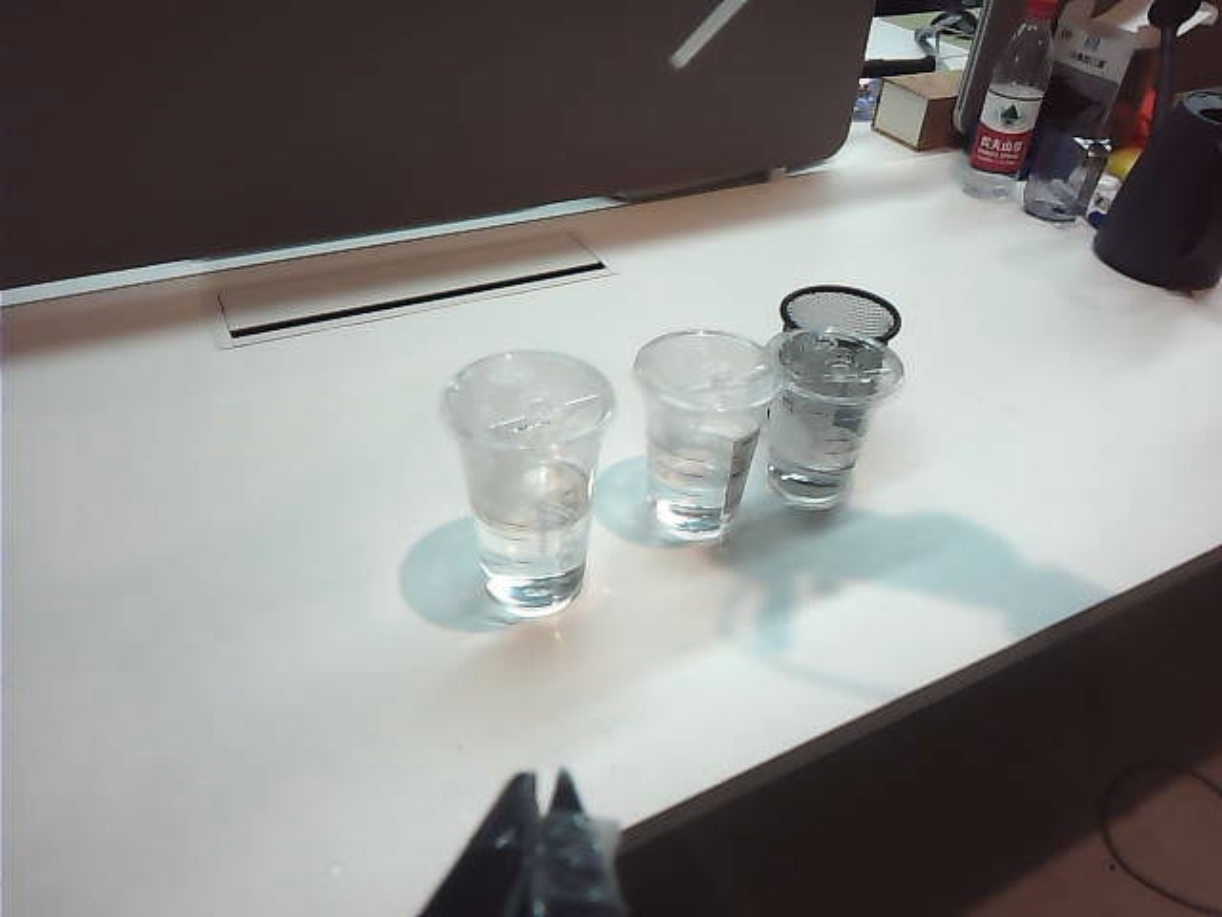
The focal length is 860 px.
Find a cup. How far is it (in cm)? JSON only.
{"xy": [527, 411], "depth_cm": 46.8}
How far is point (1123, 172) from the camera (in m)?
1.12
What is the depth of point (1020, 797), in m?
1.20
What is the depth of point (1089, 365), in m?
0.81
